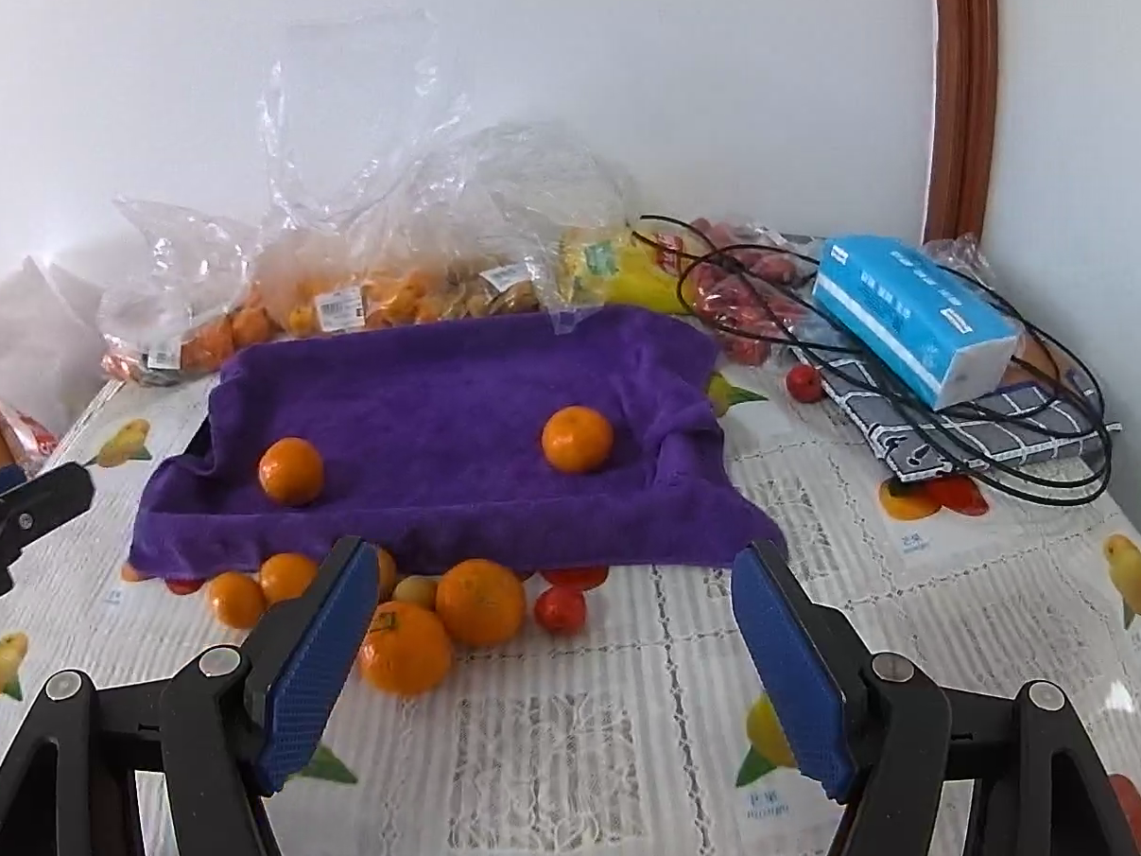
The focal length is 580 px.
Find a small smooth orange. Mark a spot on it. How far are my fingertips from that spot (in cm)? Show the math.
Where the fingertips would meet: pixel (561, 554), depth: about 12.9 cm
Small smooth orange: pixel (578, 436), depth: about 33.4 cm
Ahead = object depth - fingertip depth = 33.4 - 12.9 = 20.5 cm
Right of the fingertips: about 1.1 cm
Down from the fingertips: about -1.2 cm
Straight-line distance = sqrt(ahead^2 + right^2 + down^2) = sqrt(20.5^2 + 1.1^2 + (-1.2)^2) = 20.6 cm
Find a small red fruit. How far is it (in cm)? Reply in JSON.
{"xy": [561, 607], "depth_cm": 25.5}
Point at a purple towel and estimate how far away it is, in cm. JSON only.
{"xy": [425, 423], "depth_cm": 40.2}
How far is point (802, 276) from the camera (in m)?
0.48
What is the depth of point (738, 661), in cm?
23.6
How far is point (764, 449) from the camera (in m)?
0.35
